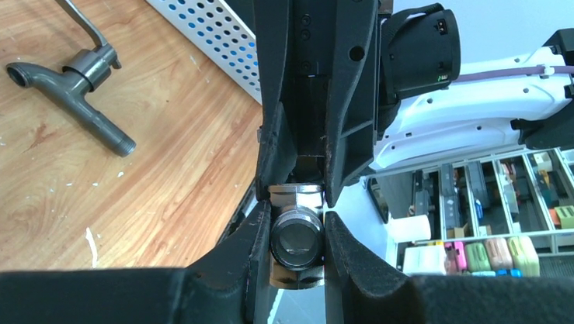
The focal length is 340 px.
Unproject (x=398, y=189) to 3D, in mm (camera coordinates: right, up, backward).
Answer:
(1425, -354, -4234)

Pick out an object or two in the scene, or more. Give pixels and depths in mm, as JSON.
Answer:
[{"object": "dull-grey lever faucet", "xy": [81, 68], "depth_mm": 287}]

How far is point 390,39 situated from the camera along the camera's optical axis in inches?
10.35

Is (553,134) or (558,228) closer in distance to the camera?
(553,134)

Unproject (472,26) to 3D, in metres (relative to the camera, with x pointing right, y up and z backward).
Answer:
(0.370, 0.270, -0.655)

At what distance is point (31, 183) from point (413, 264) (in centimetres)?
399.6

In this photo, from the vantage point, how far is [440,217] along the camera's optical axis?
175.02 inches

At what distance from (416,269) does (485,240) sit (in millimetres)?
968

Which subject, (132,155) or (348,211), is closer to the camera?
(132,155)

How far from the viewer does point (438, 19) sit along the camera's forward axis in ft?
0.834

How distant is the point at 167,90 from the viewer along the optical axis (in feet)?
1.298

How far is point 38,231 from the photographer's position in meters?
0.258

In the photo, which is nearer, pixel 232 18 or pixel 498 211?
pixel 232 18

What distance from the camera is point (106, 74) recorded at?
307mm

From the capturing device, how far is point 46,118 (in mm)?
282

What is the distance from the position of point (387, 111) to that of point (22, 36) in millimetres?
314

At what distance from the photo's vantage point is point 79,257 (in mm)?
277

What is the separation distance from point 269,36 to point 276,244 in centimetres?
11.7
